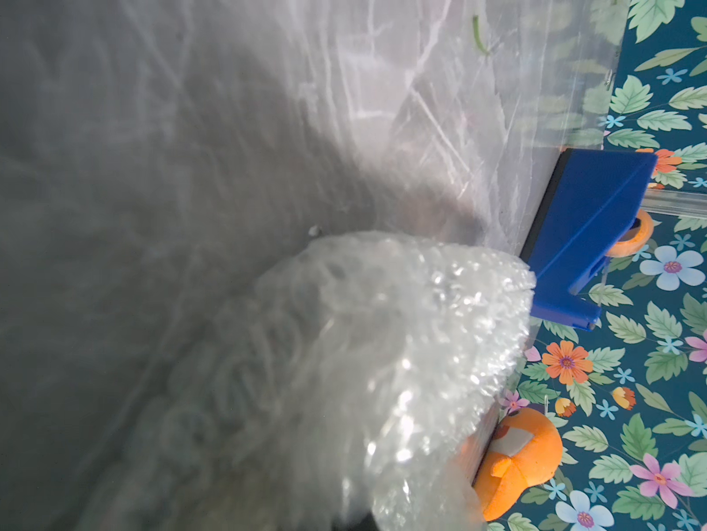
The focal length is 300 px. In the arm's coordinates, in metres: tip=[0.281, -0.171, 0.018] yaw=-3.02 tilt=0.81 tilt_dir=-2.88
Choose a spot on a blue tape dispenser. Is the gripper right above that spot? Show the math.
Blue tape dispenser: pixel (584, 230)
Going straight down, the gripper lands at: (322, 417)
Offset right in the image ≈ 0.282 m
Offset up in the image ≈ 0.013 m
Image right, in the arm's axes = (cos(yaw), sin(yaw)) = (cos(-3.02), sin(-3.02)) = (-0.993, -0.121)
Image up, in the arm's axes = (-sin(yaw), cos(yaw)) = (0.121, -0.993)
Move = offset right × image right + offset up × image up = 0.282 × (-0.993, -0.121) + 0.013 × (0.121, -0.993) = (-0.278, -0.047) m
Goal = tip + move = (0.281, -0.171) + (-0.278, -0.047) = (0.003, -0.218) m
Length of the move = √((-0.278)² + (-0.047)²) = 0.282 m
Lined up (within 0.02 m)? 0.282 ≥ 0.02, so no
